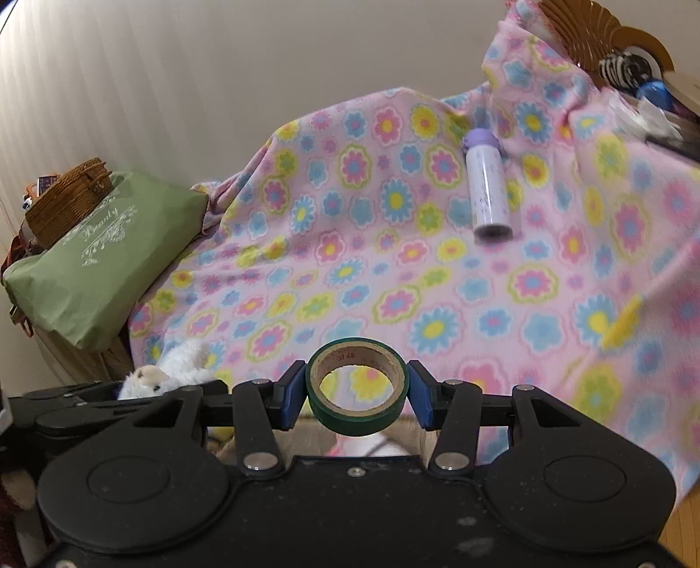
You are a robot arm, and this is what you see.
- How long would a straight line from the spot at pixel (x=324, y=73) to the spot at pixel (x=169, y=259) be?
A: 842 mm
B: 494 mm
- B
- Not the pixel distance, the real one: how far is the spot at pixel (x=579, y=204) from the spot at pixel (x=524, y=368)?
A: 239 mm
B: 126 mm
- A
- Estimate the distance from the camera to the spot at pixel (x=324, y=73).
A: 525 mm
B: 280 mm
- A
- Which sits in front relative to the camera, the spot at pixel (x=524, y=368) or the spot at pixel (x=579, y=204)?
A: the spot at pixel (x=579, y=204)
B: the spot at pixel (x=524, y=368)
- B
- I'd like the distance from the camera to the spot at pixel (x=165, y=379).
A: 252 mm
B: 174 mm
- B
- please estimate depth for the spot at pixel (x=427, y=332)
A: 1349 mm
B: 362 mm
C: 699 mm
D: 188 mm
- B
